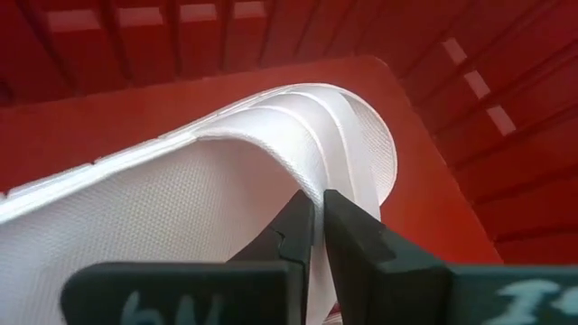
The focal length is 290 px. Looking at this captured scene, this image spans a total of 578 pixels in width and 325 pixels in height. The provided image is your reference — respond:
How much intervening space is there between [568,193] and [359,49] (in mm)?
194

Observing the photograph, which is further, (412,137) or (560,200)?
(412,137)

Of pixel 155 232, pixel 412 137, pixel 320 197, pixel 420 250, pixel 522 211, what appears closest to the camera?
pixel 420 250

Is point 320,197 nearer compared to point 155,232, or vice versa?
point 320,197

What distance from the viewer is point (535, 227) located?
205 mm

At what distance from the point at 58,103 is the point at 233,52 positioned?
12.4 centimetres

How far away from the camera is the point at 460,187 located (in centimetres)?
24.8

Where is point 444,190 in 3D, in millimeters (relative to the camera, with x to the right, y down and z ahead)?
(131, 25, 245)

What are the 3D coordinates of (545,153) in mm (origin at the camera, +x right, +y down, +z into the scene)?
(167, -4, 188)

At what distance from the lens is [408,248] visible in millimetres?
65

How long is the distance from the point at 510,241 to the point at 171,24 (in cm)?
28.8

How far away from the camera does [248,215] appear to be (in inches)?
5.36

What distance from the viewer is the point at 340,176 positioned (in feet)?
0.41

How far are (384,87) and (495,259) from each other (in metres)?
0.17

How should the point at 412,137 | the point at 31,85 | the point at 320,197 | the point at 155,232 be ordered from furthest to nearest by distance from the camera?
1. the point at 412,137
2. the point at 31,85
3. the point at 155,232
4. the point at 320,197

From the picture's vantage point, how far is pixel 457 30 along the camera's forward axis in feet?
0.71

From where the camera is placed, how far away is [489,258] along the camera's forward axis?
0.23 meters

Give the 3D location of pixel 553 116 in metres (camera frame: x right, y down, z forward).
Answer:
(0.164, -0.027, 0.180)

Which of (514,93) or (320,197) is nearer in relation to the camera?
(320,197)

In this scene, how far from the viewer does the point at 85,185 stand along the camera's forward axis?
0.12 metres

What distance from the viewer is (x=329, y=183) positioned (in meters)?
0.11

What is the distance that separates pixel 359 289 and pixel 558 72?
0.645 feet

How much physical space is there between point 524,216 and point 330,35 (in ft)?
0.67
